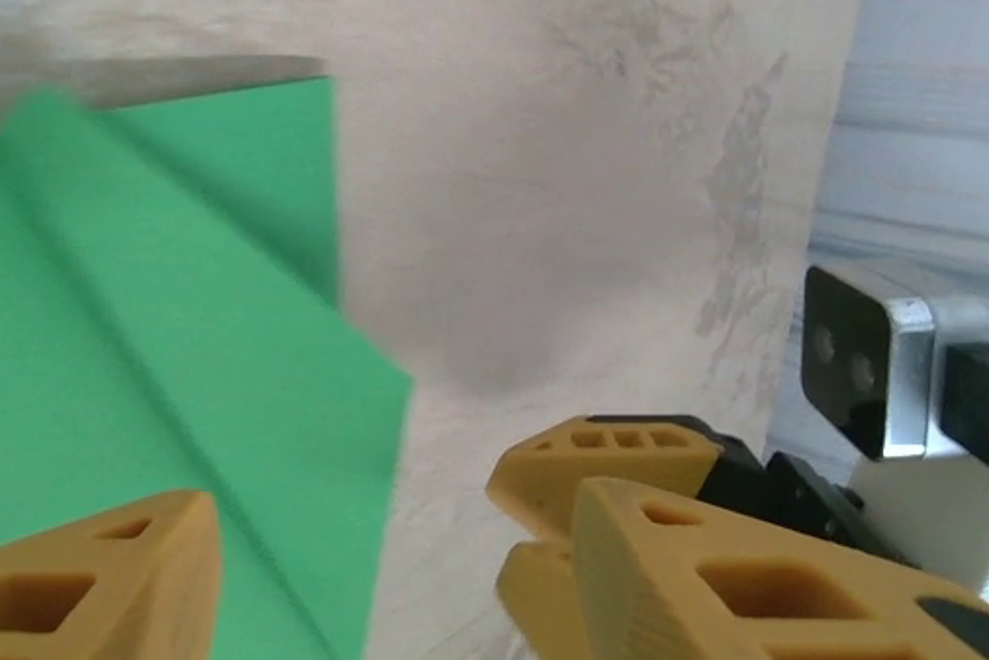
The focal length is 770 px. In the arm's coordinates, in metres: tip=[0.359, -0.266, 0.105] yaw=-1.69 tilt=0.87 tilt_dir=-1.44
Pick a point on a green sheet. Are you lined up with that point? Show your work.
Green sheet: pixel (118, 347)
Spot straight below the gripper: (50, 331)
Error right in the image ≈ 0.013 m
Error up in the image ≈ -0.009 m
Image right, in the arm's axes = (cos(yaw), sin(yaw)) = (cos(-1.69), sin(-1.69)) = (-0.119, -0.993)
Image up, in the arm's axes = (-sin(yaw), cos(yaw)) = (0.993, -0.119)
Move = error right * image right + error up * image up = 0.013 * (-0.119, -0.993) + (-0.009) * (0.993, -0.119) = (-0.010, -0.012) m
New position = tip + move = (0.359, -0.266) + (-0.010, -0.012) = (0.349, -0.278) m
Length of the move = sqrt((-0.010)^2 + (-0.012)^2) = 0.016 m
Lined up (within 0.02 m)? 0.016 < 0.02, so yes
